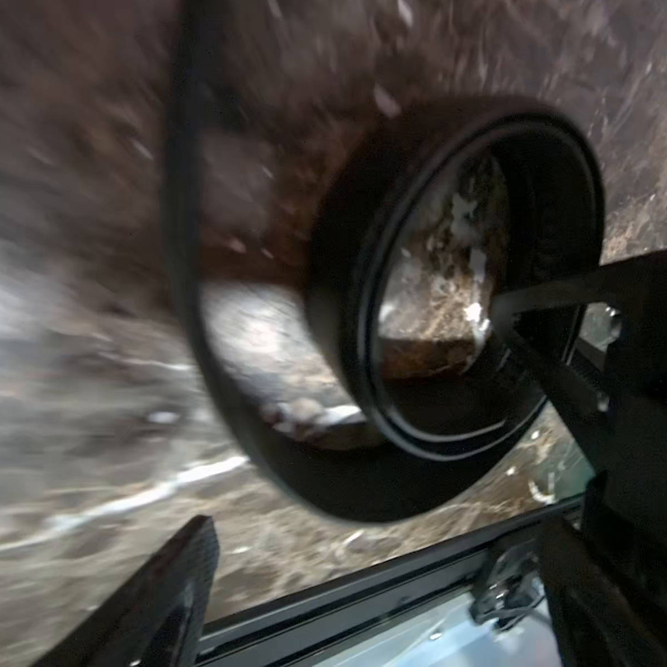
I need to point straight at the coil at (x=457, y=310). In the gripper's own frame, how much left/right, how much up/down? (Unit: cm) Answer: right by 3.4 cm; up by 2.2 cm
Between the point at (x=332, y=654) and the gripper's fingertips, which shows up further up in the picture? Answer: the gripper's fingertips
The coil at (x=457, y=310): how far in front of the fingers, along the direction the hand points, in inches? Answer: 3.1 in
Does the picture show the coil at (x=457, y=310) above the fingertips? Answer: yes
